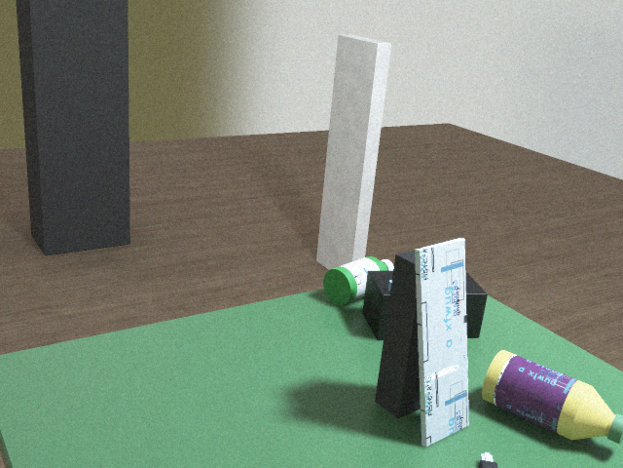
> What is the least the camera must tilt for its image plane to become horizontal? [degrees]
69°
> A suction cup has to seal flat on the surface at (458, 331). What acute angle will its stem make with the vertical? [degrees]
76°
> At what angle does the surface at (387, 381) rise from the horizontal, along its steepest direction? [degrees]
90°
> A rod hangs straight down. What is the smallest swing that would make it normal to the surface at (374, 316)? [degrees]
90°
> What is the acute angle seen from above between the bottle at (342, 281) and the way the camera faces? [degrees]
42°
